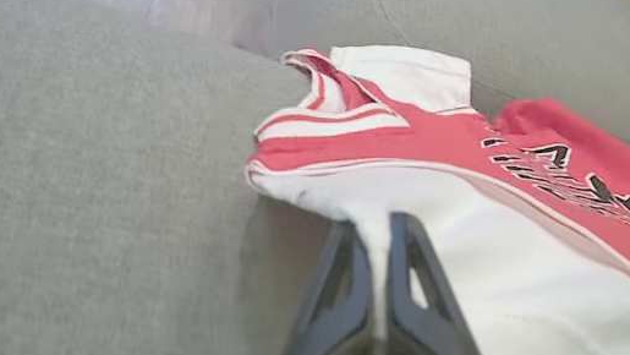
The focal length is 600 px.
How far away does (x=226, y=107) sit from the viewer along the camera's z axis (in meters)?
0.286

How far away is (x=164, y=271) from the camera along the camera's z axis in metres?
0.202

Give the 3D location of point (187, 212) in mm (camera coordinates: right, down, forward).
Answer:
(-46, 13, 224)

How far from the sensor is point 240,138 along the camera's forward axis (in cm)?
27.0

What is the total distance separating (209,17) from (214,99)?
0.801 metres

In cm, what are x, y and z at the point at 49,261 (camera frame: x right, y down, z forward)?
(-8.1, 2.6, 19.0)

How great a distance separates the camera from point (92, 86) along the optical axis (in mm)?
260

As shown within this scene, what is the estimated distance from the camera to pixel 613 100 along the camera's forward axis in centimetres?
58.3

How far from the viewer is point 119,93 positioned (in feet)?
0.865

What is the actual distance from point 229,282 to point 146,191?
47mm

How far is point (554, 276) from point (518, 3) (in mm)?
525

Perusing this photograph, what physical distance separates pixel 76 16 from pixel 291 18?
1.436 ft

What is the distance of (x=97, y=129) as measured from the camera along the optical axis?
24.0 centimetres

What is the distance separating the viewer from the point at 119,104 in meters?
0.258

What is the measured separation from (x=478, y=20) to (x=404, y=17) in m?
0.079

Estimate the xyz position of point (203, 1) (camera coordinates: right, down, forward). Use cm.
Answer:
(-19.2, -30.6, 106.5)

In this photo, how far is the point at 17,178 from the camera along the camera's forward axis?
20.9cm

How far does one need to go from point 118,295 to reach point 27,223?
3.8cm
